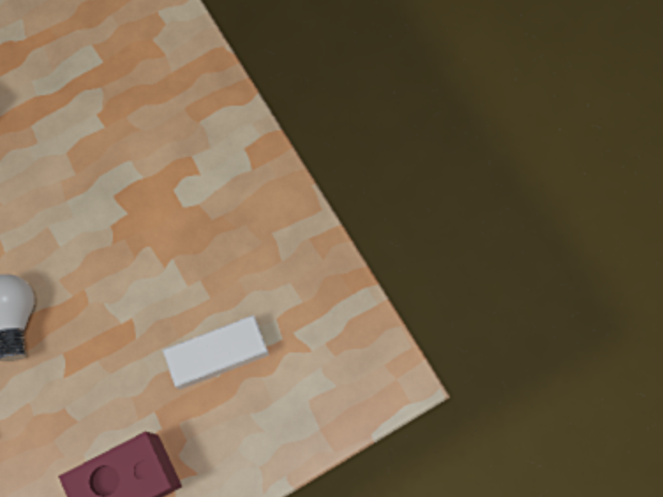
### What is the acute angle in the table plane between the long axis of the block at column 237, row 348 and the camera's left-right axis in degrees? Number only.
22

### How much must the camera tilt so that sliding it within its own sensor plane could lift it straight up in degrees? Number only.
73

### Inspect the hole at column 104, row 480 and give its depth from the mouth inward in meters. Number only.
0.01

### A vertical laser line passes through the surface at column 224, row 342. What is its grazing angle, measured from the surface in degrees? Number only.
90

